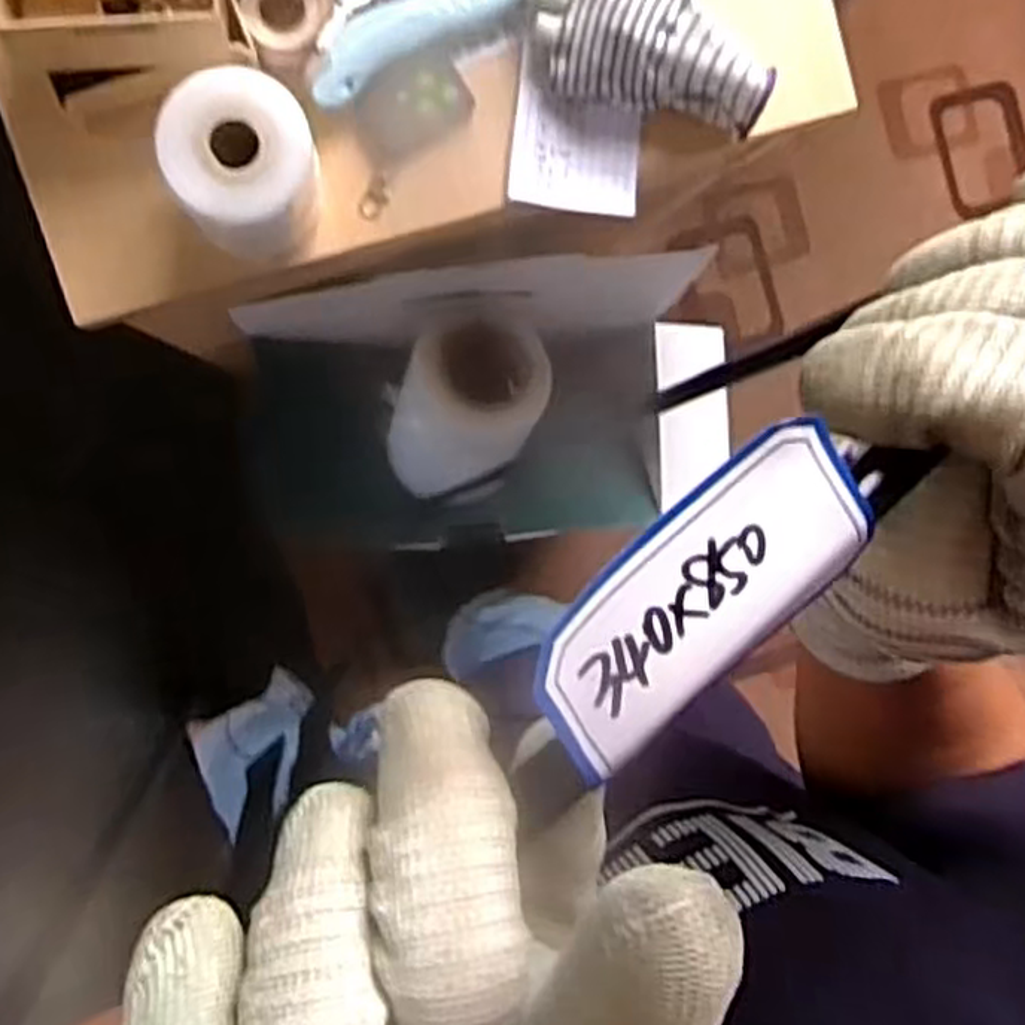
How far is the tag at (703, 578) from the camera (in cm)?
15.7
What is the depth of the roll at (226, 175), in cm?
53.0
